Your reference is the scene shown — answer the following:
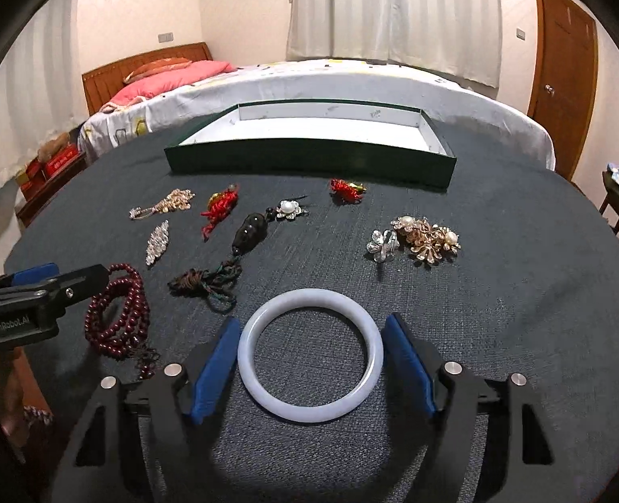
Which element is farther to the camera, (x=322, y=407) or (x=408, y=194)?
(x=408, y=194)

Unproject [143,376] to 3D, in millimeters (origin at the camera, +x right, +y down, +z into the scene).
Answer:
(-92, 68, 100)

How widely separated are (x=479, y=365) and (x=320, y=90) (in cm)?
64.3

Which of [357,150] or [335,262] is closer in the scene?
[335,262]

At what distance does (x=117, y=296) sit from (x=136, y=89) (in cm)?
143.6

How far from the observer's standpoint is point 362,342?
0.12 metres

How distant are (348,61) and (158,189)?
1735 millimetres

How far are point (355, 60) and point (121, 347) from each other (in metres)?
2.05

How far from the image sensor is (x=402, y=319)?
0.10 metres

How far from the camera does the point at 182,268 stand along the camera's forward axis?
0.515 ft

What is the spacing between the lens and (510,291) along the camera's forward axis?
0.412 feet

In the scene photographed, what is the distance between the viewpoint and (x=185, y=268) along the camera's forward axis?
0.16 metres

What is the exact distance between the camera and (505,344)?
0.332 ft

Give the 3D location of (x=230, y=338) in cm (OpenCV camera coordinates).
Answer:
(-3.6, 3.9, 10.2)

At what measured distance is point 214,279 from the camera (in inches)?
5.61

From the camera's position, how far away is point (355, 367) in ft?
0.35

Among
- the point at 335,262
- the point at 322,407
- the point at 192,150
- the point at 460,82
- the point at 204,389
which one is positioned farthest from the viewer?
the point at 460,82

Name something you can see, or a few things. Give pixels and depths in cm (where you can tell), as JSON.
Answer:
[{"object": "dark table cloth", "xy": [511, 309], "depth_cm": 11.6}, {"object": "white bangle", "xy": [310, 412]}]
